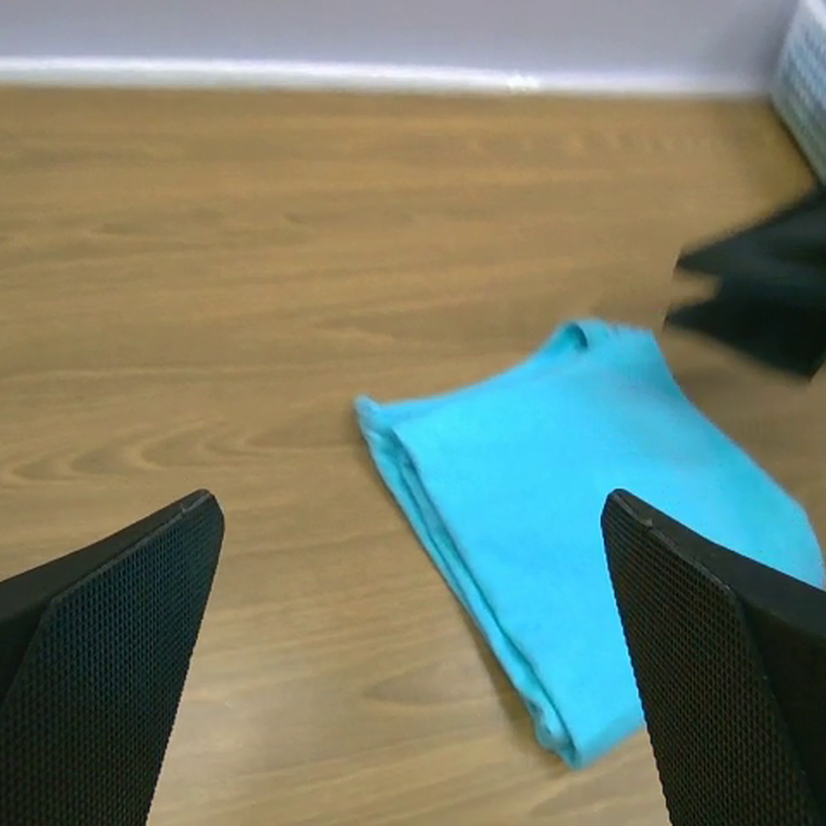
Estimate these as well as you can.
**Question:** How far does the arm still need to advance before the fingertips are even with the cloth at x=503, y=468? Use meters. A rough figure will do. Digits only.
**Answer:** 0.14

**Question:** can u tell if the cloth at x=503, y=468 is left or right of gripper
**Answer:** right

